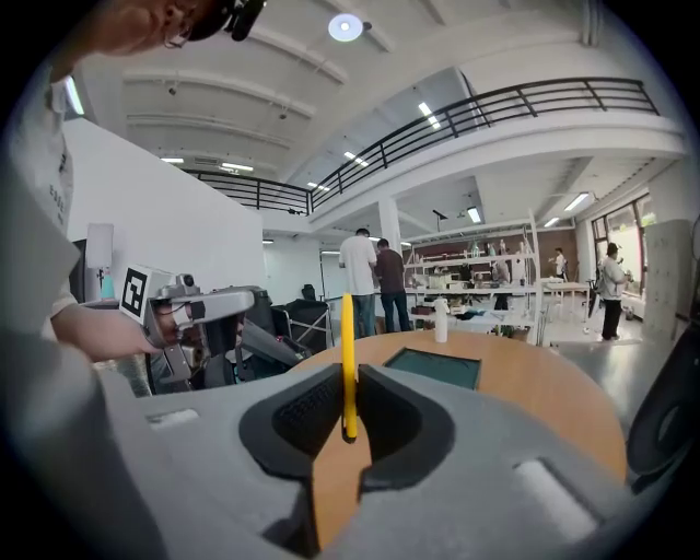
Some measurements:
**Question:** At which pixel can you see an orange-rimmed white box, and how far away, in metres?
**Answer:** I can't spot any orange-rimmed white box.

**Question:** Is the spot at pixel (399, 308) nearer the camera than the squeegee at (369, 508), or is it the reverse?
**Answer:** The camera can't see the squeegee from here.

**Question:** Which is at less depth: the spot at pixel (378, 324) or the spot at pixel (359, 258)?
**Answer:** the spot at pixel (359, 258)

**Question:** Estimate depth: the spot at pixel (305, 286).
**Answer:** 5.29 m

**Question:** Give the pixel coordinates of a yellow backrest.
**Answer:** This photo doesn't show any yellow backrest.

